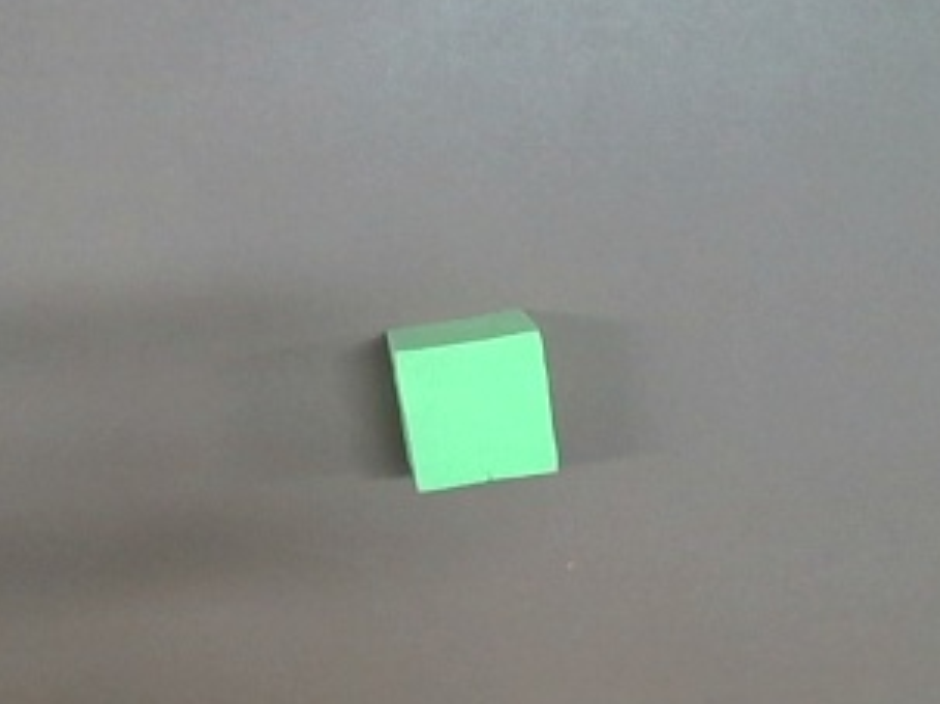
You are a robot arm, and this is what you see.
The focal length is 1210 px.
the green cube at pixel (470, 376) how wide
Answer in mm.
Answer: about 59 millimetres
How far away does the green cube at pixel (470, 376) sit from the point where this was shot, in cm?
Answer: about 48.4 centimetres
